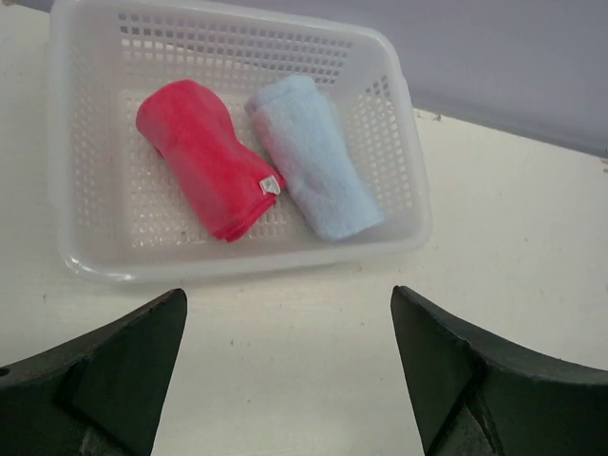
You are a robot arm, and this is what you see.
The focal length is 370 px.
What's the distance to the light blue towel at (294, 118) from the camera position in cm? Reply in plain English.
The depth of the light blue towel is 40.2 centimetres.
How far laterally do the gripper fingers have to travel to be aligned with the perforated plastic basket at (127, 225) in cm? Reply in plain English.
For the fingers to line up with the perforated plastic basket, the hand should shift 18.1 centimetres to the left.
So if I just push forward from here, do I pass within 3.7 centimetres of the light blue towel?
No.
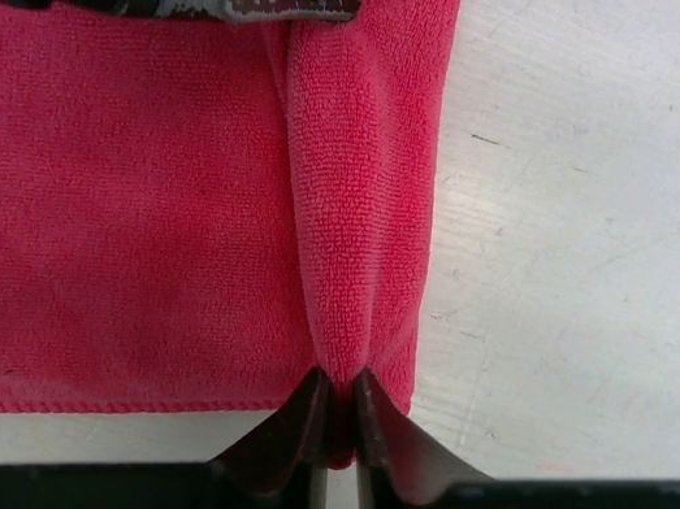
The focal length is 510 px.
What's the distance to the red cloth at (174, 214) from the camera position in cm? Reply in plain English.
The depth of the red cloth is 15.1 centimetres.
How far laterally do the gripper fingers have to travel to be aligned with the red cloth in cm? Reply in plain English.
For the fingers to line up with the red cloth, the hand should shift 4.9 centimetres to the left.
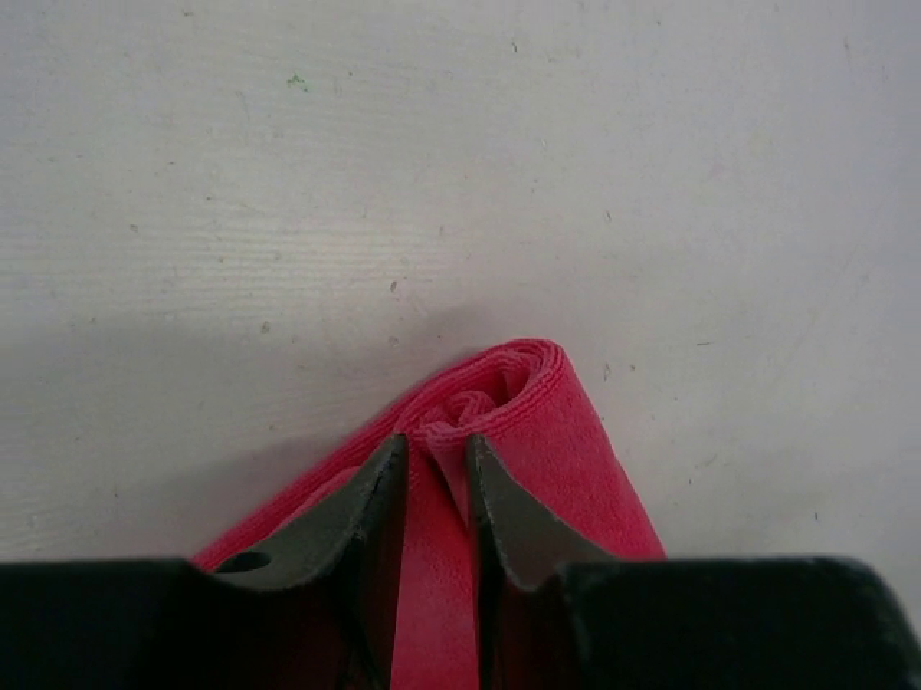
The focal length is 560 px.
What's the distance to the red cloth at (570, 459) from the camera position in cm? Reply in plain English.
The depth of the red cloth is 17.4 centimetres.
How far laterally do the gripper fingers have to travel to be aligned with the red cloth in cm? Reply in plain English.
For the fingers to line up with the red cloth, the hand should shift 3.9 centimetres to the right.
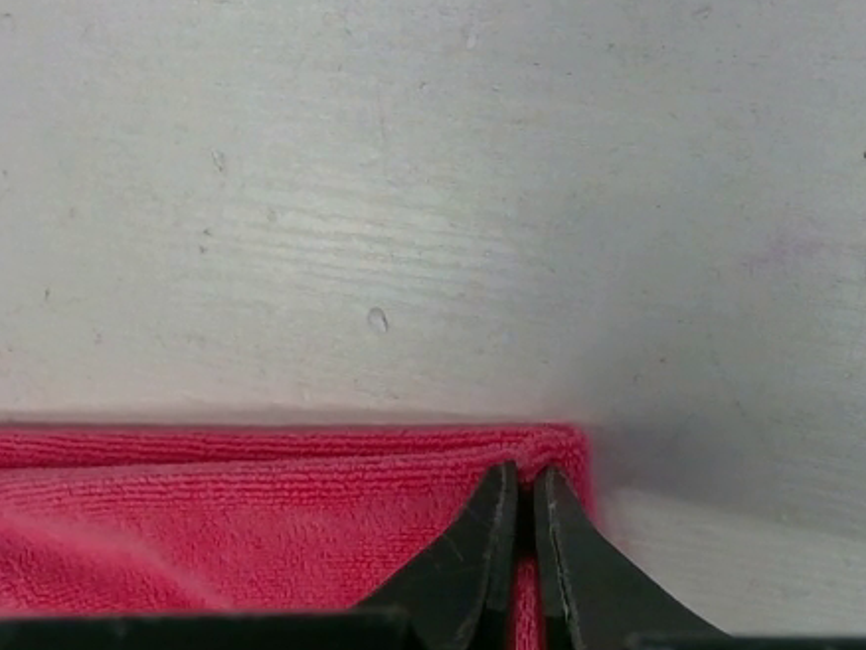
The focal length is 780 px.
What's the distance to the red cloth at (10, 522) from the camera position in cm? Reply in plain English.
The depth of the red cloth is 19.0 centimetres.
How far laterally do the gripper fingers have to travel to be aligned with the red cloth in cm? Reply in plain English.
For the fingers to line up with the red cloth, the hand should shift 12.8 centimetres to the left.
